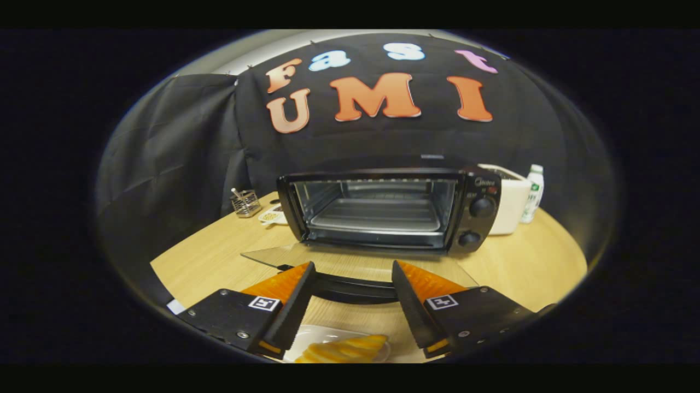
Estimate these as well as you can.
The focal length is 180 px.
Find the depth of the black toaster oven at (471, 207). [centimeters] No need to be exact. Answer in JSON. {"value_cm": 20}
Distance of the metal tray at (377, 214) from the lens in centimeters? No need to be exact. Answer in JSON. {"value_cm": 36}
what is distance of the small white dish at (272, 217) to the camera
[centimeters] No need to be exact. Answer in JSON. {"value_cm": 56}
